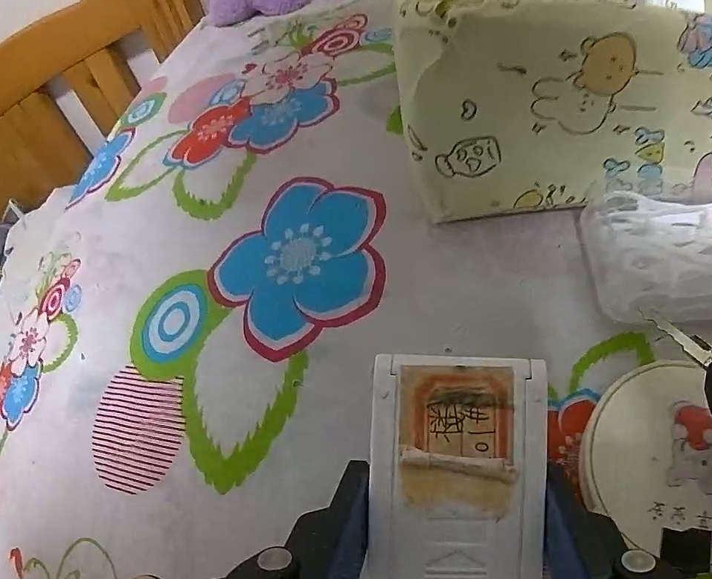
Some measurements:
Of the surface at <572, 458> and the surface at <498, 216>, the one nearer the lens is the surface at <572, 458>.
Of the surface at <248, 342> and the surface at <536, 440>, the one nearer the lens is the surface at <536, 440>.
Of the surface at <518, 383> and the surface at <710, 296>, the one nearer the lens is the surface at <518, 383>.
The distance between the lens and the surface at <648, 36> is 10.4 cm.
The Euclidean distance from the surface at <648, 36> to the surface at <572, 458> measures 13.9 cm.
